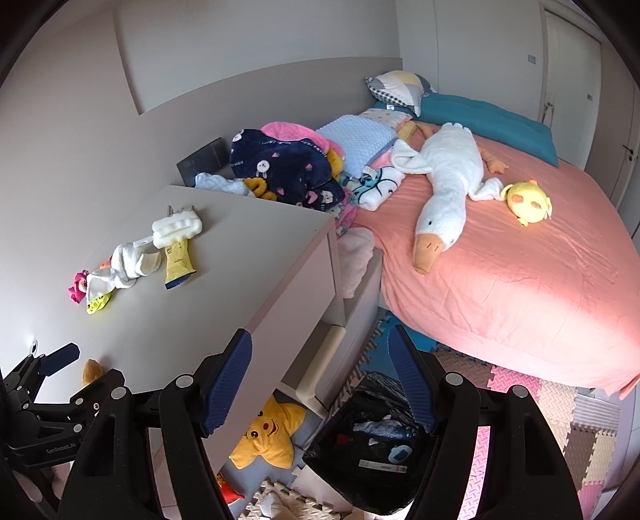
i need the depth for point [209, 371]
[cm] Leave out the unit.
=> 8.0
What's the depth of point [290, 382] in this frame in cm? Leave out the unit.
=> 50.3
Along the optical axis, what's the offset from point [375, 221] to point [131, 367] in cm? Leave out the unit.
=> -51.2
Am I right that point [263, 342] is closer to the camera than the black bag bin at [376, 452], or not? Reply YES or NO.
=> YES
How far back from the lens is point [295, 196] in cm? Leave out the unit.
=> 55.2
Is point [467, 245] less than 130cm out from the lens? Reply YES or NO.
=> YES
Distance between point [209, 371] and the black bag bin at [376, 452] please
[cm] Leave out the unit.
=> 83.0
